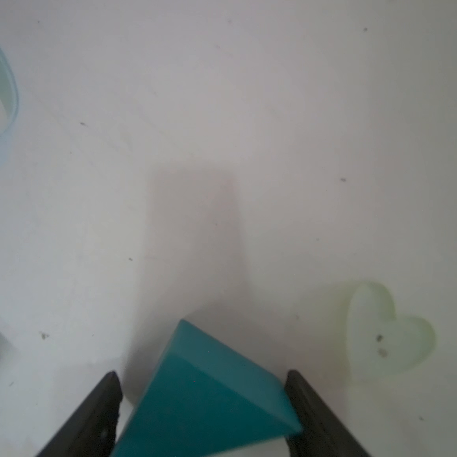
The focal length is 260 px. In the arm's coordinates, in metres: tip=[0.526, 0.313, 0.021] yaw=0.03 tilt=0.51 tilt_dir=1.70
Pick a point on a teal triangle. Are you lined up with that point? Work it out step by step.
Teal triangle: pixel (214, 405)
Spot straight below the gripper: (203, 382)
Gap right in the picture ≈ 0.004 m
Gap up in the picture ≈ 0.005 m (as if seen from straight overhead; perspective puts the point's pixel below the landing spot)
Picture right, in the arm's axes = (cos(yaw), sin(yaw)) = (cos(0.03), sin(0.03)) = (1.000, 0.030)
Picture up, in the arm's axes = (-sin(yaw), cos(yaw)) = (-0.030, 1.000)
Move = gap right × picture right + gap up × picture up = 0.004 × (1.000, 0.030) + 0.005 × (-0.030, 1.000) = (0.004, 0.005) m
Target = tip + move = (0.526, 0.313) + (0.004, 0.005) = (0.530, 0.318) m
Distance to move = √(0.004² + 0.005²) = 0.006 m
Lined up (within 0.02 m)? 0.006 < 0.02, so yes
